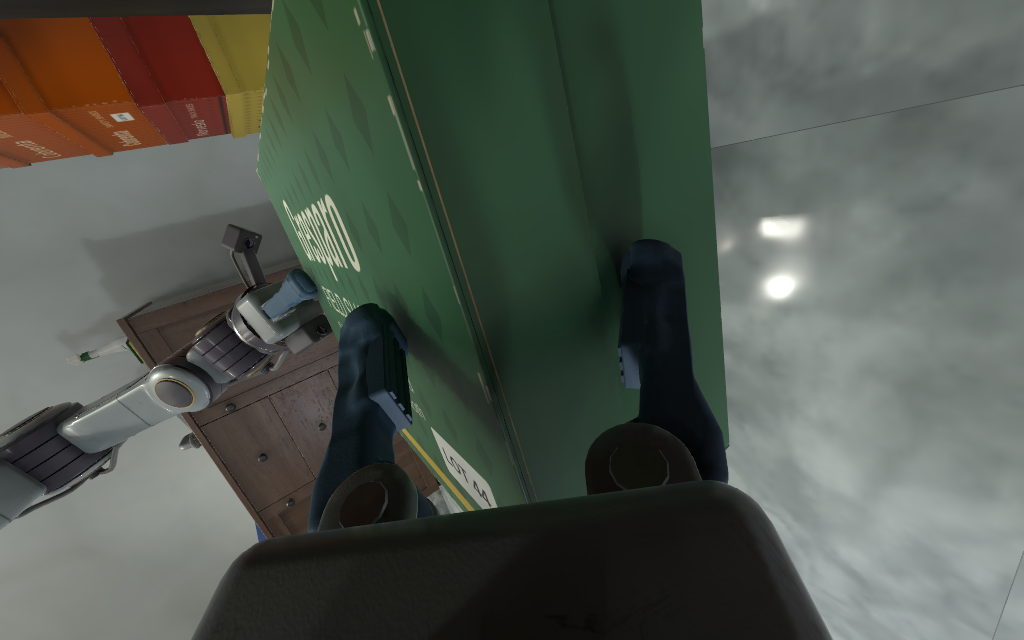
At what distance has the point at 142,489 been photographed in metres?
1.733

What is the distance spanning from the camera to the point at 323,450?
1725mm

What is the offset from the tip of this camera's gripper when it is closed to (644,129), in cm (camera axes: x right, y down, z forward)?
(4.1, -5.0, -1.1)

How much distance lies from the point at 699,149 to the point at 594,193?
2.10 inches

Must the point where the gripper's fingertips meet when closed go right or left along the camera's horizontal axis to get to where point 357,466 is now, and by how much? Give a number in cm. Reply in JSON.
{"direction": "left", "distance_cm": 3.1}

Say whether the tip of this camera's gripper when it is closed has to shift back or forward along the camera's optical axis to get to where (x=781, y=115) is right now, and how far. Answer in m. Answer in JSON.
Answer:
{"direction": "forward", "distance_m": 0.162}

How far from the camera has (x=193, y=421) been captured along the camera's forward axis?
1.426 meters

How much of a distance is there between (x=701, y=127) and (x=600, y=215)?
0.186ft

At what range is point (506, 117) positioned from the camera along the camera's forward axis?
7.9 centimetres

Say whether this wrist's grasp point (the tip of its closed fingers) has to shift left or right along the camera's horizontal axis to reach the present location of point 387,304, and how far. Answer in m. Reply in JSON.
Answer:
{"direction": "left", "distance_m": 0.043}

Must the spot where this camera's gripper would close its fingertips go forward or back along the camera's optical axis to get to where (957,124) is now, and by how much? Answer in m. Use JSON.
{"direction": "forward", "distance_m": 0.099}

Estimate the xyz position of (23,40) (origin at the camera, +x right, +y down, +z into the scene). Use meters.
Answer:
(-0.764, -0.437, 0.587)

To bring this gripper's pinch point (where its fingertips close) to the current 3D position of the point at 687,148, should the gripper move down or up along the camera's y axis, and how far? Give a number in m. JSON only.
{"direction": "up", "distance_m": 0.050}

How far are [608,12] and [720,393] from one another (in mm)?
148

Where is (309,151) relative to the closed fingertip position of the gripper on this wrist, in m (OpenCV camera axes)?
(-0.069, -0.053, 0.009)

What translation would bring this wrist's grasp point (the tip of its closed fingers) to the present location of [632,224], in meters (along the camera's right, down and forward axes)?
(0.039, -0.023, -0.007)

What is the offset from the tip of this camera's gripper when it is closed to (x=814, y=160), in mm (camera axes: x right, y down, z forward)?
(228, -112, 158)

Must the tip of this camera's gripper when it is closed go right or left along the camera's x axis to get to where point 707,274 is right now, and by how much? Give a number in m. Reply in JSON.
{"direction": "right", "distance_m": 0.077}

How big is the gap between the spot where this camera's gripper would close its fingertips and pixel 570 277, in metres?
0.031

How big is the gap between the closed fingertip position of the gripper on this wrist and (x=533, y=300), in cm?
3.2
